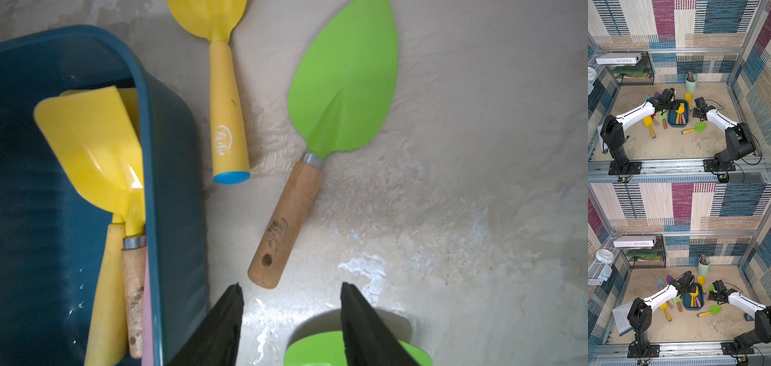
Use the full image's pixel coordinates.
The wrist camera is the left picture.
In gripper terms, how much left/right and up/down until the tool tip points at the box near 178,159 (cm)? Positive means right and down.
-7.7, -3.8
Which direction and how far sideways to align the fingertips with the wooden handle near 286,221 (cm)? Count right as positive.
-0.3
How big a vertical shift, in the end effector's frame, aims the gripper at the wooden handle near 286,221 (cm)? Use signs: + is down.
-0.4
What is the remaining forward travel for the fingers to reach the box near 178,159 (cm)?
6.9
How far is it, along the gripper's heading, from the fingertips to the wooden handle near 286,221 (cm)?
4.9
